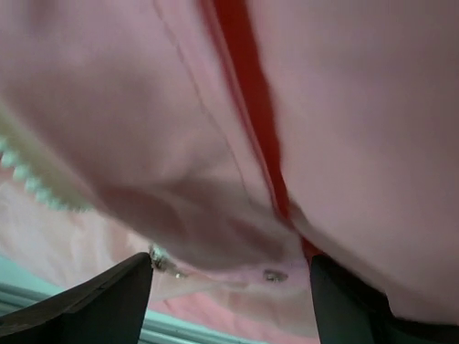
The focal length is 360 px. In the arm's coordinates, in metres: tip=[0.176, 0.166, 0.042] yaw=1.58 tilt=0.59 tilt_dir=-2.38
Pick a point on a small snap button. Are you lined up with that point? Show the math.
Small snap button: pixel (273, 276)
Going straight down, the gripper lands at: (229, 262)
Gap right in the image ~ 0.016 m
Gap up in the image ~ -0.010 m
Image right, in the arm's axes = (cos(yaw), sin(yaw)) = (cos(1.58), sin(1.58)) = (-0.009, 1.000)
Image up, in the arm's axes = (-sin(yaw), cos(yaw)) = (-1.000, -0.009)
Move = gap right * image right + gap up * image up = 0.016 * (-0.009, 1.000) + (-0.010) * (-1.000, -0.009) = (0.010, 0.016) m
New position = tip + move = (0.176, 0.166) + (0.010, 0.016) = (0.186, 0.182) m
Distance to move = sqrt(0.010**2 + 0.016**2) = 0.019 m
Lined up (within 0.02 m)? 0.019 < 0.02, so yes
